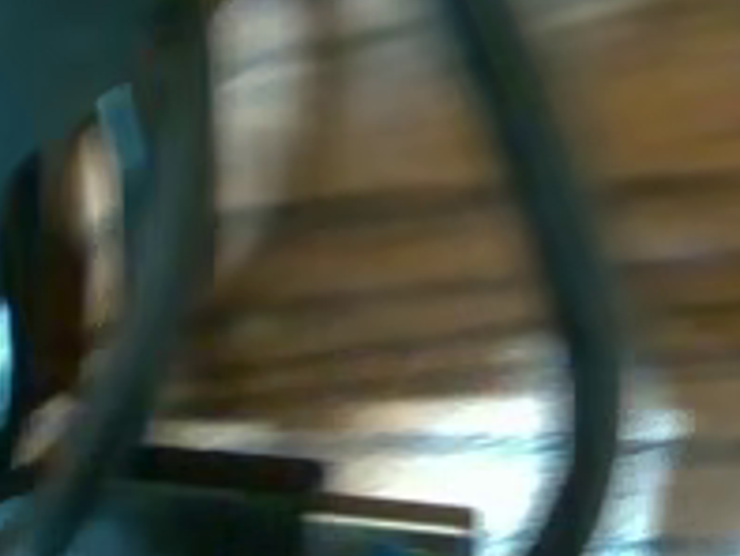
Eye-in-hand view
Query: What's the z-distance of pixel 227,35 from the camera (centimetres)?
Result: 9.5 centimetres.
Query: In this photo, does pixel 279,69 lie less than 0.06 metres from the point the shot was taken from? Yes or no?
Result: No.
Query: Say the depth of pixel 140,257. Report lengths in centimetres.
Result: 9.7 centimetres.
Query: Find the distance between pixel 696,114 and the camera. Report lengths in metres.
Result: 0.088 metres.
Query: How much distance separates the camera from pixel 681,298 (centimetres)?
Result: 9.3 centimetres.
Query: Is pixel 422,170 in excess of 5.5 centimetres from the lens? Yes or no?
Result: Yes.
